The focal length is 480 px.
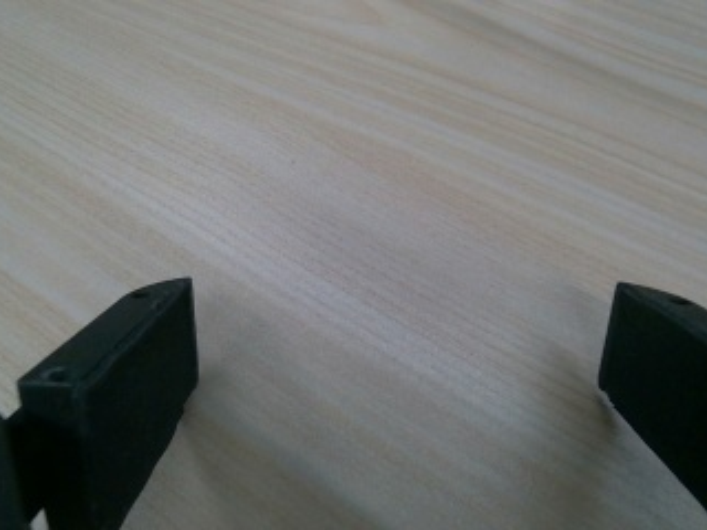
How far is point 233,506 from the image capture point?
3.52 inches

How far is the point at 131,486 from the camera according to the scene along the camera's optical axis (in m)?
0.066

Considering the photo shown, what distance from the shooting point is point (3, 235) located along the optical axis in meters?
0.116

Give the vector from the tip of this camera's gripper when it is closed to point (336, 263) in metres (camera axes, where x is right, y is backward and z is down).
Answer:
(-0.012, -0.003, -0.007)

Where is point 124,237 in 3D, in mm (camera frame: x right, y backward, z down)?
(-56, -117, -7)

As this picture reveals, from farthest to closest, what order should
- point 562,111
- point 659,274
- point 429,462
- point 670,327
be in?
1. point 562,111
2. point 659,274
3. point 429,462
4. point 670,327

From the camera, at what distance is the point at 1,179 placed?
124mm

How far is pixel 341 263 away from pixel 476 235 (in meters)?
0.035

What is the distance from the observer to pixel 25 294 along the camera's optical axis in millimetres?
109

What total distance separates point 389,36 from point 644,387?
5.10 inches

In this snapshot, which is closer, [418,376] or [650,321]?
[650,321]

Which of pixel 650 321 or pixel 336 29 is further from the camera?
pixel 336 29

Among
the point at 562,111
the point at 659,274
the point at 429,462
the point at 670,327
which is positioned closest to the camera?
the point at 670,327

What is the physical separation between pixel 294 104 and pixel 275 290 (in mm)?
61

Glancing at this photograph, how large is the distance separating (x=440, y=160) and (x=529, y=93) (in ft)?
0.133

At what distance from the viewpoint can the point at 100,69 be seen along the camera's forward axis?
0.146m

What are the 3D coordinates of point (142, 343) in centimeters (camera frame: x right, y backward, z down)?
(-2.9, -6.7, 1.1)

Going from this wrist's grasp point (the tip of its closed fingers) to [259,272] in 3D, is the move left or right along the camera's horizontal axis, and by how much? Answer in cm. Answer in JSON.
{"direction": "left", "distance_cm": 3.0}

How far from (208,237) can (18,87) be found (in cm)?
8.2

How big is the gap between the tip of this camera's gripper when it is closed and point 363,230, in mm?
18

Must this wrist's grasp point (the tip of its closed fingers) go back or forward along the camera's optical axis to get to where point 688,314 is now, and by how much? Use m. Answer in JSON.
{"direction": "back", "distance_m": 0.041}

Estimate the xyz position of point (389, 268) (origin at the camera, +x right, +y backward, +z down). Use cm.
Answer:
(0.9, -11.5, 0.1)

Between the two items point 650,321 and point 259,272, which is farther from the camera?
point 259,272

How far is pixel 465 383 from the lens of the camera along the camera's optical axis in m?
0.102

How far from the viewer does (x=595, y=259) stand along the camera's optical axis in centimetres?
11.8

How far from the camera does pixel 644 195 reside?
0.422 feet
